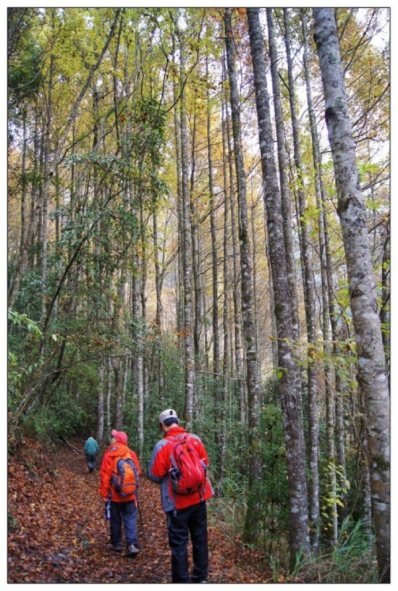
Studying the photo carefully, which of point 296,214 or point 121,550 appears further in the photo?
point 296,214

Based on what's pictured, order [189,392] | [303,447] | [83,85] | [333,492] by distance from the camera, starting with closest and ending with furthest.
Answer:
1. [303,447]
2. [333,492]
3. [189,392]
4. [83,85]

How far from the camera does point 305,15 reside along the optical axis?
322 inches

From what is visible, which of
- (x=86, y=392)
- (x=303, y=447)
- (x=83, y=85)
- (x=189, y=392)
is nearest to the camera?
(x=303, y=447)

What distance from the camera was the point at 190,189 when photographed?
12680 mm

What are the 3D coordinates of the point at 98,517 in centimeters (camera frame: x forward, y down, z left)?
(666, 407, 184)

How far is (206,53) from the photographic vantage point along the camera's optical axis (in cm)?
855

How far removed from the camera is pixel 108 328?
773 centimetres

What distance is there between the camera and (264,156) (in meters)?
5.13

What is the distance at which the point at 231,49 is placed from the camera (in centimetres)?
658

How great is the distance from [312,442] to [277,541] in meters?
1.76

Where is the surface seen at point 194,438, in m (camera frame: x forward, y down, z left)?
(3.70, 1.46, 0.05)

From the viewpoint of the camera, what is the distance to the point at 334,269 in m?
10.0

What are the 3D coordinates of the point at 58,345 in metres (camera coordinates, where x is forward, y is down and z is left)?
(7.27, 1.00, 2.82)

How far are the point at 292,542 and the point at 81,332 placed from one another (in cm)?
505

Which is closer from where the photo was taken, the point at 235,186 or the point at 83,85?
the point at 83,85

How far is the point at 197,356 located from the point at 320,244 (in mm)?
6373

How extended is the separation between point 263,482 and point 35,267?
31.2 feet

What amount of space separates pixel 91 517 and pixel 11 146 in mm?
12077

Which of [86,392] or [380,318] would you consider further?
[86,392]

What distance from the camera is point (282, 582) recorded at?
13.9 ft

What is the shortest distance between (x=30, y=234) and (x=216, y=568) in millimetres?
6050

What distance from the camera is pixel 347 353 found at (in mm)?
6023
